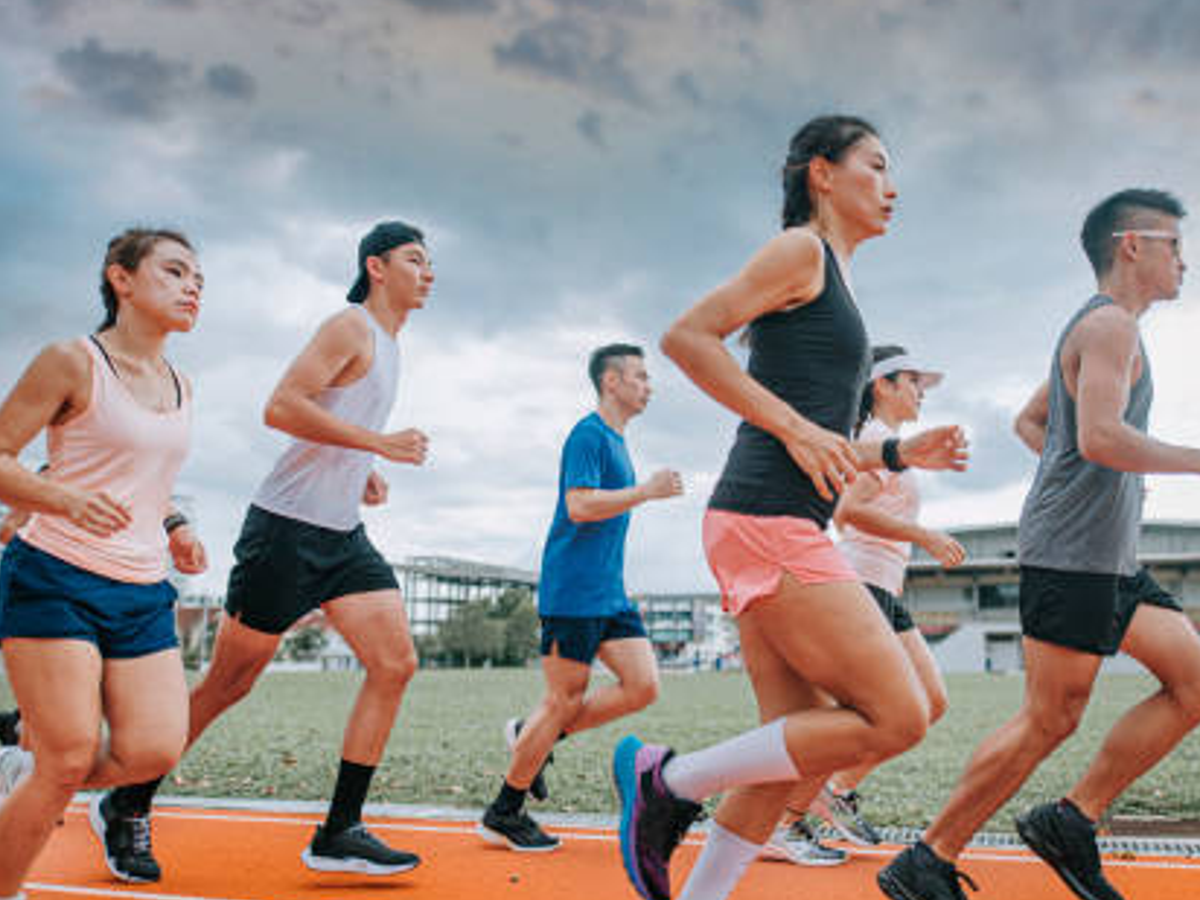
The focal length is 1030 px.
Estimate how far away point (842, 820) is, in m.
4.902
